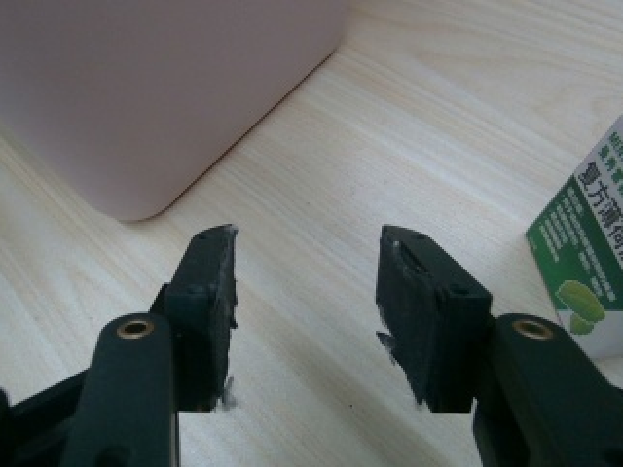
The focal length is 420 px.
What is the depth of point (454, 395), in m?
0.075
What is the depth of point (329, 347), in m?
0.141
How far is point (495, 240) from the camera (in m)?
0.149
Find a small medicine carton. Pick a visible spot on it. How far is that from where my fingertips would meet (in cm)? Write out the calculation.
Where the fingertips would meet: pixel (303, 257), depth: about 11.2 cm
Small medicine carton: pixel (604, 234), depth: about 10.7 cm
Forward = object depth - fingertip depth = 10.7 - 11.2 = -0.5 cm
Right of the fingertips: about 7.6 cm
Down from the fingertips: about -0.6 cm
Total distance = sqrt(forward^2 + right^2 + down^2) = sqrt((-0.5)^2 + 7.6^2 + (-0.6)^2) = 7.6 cm
